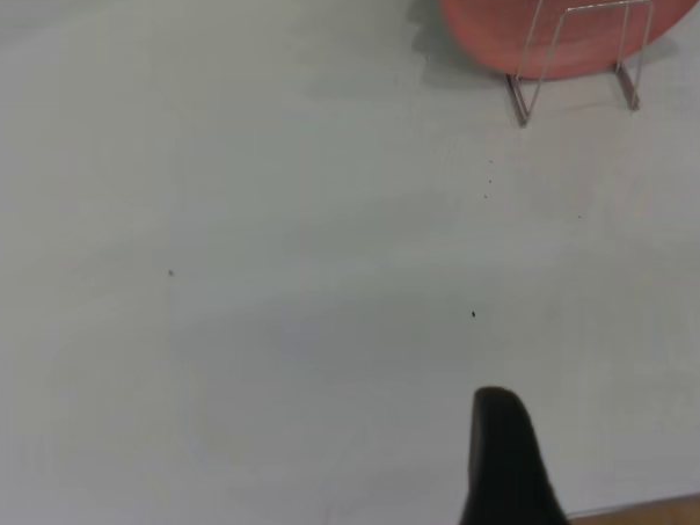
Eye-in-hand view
The distance from the camera to the pink plate at pixel (567,33) is 486 millimeters.
Looking through the camera, the spot at (524,314) is about 432 millimeters away.
The vector from the spot at (460,289) to the pink plate at pixel (567,33) has a length of 194 millimeters.
The camera's distance to the rack at pixel (522,102) comes out to 512 millimeters.
Relative to the camera, the spot at (235,92) sits at a depth of 552 millimeters.
The picture puts the spot at (304,417) at a depth of 410 millimeters.
